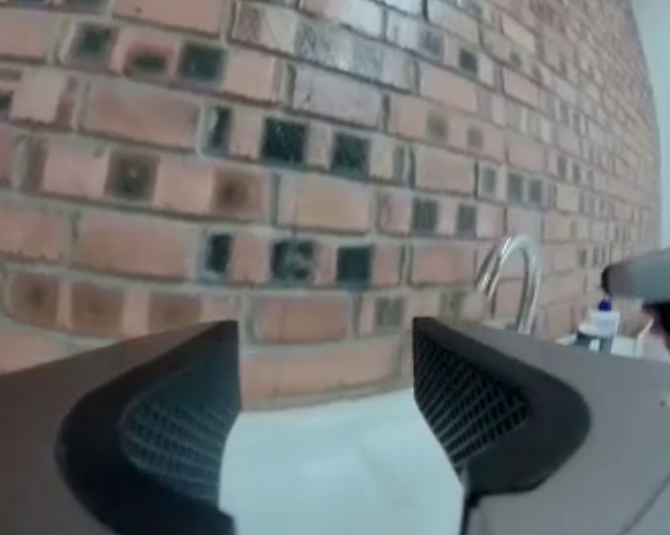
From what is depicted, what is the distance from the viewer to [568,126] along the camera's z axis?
1.706 ft

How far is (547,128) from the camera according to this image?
484 millimetres

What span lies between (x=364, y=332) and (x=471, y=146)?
0.298 m

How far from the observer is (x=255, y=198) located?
0.952 feet

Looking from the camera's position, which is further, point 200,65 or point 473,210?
point 473,210

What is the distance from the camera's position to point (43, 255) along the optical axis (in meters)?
0.220

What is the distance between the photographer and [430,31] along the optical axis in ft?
1.096

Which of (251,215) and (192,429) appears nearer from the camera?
(192,429)

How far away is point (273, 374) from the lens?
0.339m

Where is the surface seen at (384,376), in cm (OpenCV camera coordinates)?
(6.3, 14.3, 40.4)

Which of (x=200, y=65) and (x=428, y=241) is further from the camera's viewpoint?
(x=428, y=241)

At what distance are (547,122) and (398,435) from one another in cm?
59.5

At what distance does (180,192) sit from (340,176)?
167 millimetres

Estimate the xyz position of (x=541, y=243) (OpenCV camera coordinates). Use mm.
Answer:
(385, -27, 517)

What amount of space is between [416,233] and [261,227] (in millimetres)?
196

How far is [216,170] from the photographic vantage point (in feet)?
0.882

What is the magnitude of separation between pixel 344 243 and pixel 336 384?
0.172m

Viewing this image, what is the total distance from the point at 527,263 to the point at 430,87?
10.73 inches

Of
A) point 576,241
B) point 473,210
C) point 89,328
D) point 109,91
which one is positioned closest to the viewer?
point 109,91

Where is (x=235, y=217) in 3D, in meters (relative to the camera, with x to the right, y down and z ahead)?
(-0.098, -0.046, 0.286)

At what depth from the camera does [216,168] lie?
268mm

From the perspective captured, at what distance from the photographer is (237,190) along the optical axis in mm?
281

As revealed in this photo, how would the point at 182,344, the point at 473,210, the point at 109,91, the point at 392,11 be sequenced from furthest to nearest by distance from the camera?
the point at 473,210 > the point at 392,11 > the point at 109,91 > the point at 182,344
